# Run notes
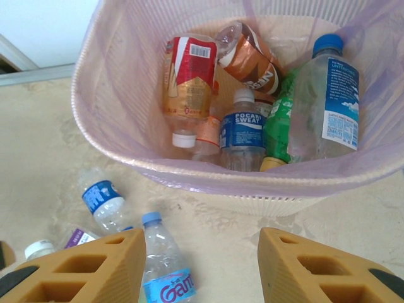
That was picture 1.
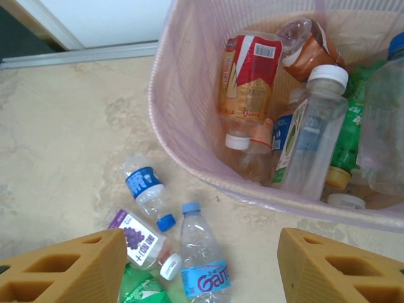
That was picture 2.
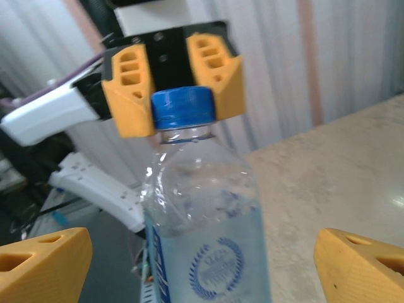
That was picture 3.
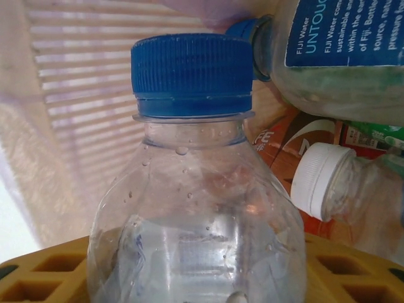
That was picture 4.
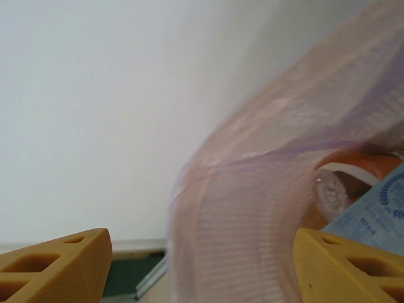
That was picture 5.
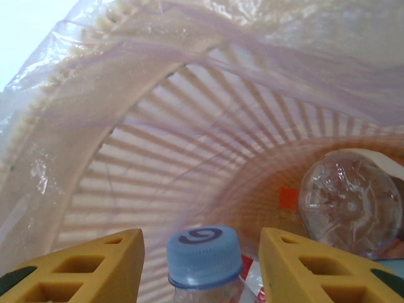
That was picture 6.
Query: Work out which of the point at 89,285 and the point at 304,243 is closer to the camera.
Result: point at 89,285
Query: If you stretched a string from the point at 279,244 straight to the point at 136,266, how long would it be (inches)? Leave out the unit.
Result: 1.9
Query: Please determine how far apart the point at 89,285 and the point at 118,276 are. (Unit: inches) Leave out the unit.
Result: 0.5
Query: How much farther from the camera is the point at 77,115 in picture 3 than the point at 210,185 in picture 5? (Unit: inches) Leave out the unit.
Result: 4.9
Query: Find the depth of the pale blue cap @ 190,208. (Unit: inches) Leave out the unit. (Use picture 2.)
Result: 16.3
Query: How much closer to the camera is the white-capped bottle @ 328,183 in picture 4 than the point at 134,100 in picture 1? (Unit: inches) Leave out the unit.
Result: 5.1
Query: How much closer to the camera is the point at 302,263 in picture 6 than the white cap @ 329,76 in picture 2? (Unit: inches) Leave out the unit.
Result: 7.6
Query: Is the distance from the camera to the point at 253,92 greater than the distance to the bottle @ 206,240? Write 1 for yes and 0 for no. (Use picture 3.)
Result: 1
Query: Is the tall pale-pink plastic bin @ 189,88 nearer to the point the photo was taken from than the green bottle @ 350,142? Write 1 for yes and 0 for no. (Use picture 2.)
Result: 1
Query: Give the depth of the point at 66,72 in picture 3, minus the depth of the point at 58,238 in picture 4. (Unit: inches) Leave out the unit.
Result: 21.0
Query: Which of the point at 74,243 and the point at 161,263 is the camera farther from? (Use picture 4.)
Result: point at 74,243
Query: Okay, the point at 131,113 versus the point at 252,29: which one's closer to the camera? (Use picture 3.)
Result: point at 131,113
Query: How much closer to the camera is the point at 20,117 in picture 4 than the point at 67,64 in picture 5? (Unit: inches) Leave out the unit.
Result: 9.4
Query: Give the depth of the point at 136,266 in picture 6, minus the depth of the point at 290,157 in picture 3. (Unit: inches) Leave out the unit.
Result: -24.1
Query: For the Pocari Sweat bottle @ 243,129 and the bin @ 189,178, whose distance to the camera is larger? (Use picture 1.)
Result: Pocari Sweat bottle
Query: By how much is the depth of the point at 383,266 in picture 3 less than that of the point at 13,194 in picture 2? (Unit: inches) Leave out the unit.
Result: 20.3
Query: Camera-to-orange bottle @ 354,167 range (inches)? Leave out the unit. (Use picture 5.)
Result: 7.5
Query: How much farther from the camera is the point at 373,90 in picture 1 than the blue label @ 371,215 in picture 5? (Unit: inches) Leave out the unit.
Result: 2.8
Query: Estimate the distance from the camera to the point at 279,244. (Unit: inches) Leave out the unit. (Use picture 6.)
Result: 3.0
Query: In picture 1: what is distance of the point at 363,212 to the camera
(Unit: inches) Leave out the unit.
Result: 14.8
